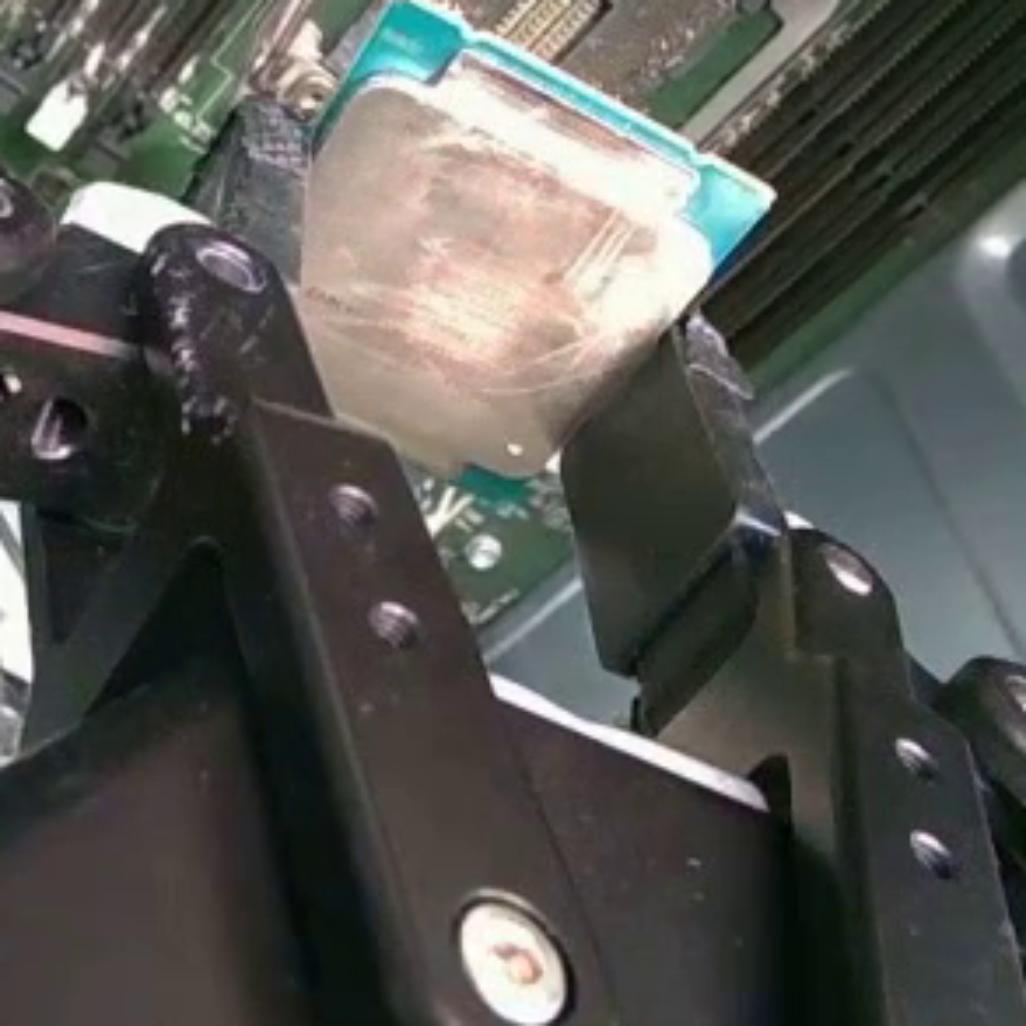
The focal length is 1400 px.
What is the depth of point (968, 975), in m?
0.077
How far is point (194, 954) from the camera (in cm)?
6.3
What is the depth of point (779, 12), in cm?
23.8
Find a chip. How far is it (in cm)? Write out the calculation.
Position in the image: (520, 285)
Opposite edges: (312, 164), (644, 353)
Apparent size = sqrt((644 - 312)**2 + (353 - 164)**2) = 382 px
Actual size ~ 4.1 cm
Depth = focal length * actual size / apparent size = 1400 * 4.1 / 382 = 15.0 cm
